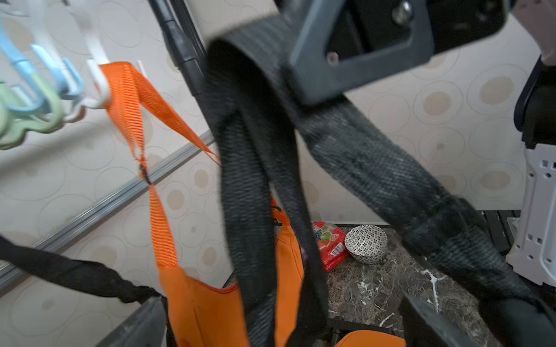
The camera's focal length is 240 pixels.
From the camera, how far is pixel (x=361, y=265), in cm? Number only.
66.0
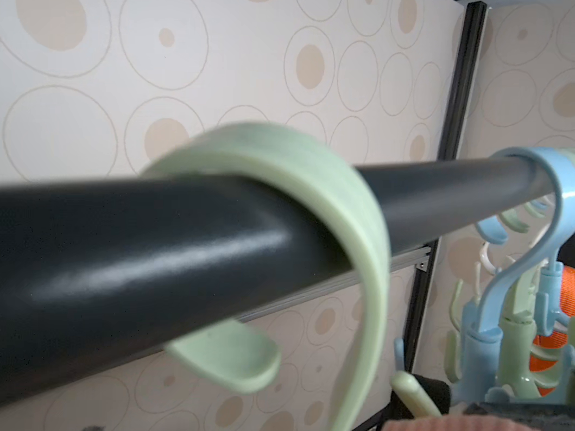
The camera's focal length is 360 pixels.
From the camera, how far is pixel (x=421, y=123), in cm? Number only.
79.6
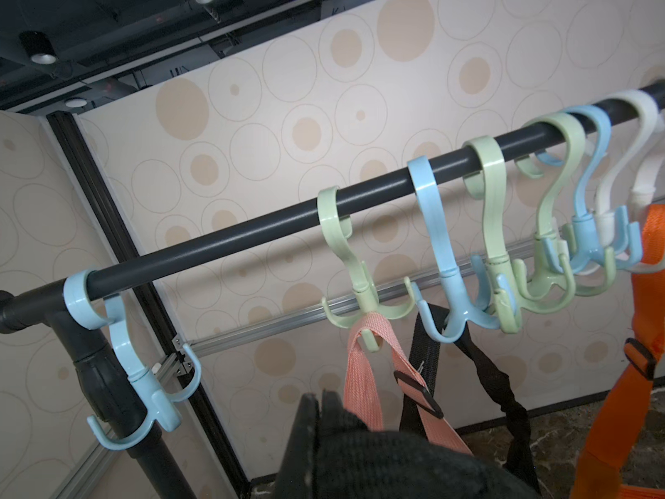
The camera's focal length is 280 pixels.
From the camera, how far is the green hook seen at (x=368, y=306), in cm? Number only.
24.0
